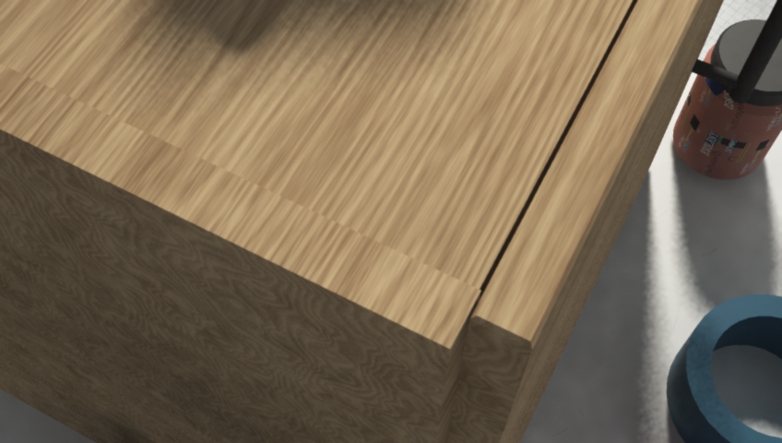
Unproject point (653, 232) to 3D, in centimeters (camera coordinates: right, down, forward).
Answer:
(18.2, 0.7, 69.1)

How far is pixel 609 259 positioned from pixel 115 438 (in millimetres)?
341

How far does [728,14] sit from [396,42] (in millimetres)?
1496

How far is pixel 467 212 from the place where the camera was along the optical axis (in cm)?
21.5

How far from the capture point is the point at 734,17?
159.7cm

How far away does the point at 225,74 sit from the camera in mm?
232

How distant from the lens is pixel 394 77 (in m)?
0.23

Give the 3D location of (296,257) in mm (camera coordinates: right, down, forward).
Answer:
(-20, 7, 209)

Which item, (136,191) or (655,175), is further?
(655,175)

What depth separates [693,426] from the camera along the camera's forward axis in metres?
0.60

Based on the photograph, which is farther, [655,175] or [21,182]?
[655,175]

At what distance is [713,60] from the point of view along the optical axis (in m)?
0.64

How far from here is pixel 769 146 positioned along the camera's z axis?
2.231 ft

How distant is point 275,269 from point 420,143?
4.3 centimetres

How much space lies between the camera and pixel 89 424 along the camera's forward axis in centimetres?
56.2

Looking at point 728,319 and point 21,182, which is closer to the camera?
point 21,182

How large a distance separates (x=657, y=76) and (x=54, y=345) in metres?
0.28
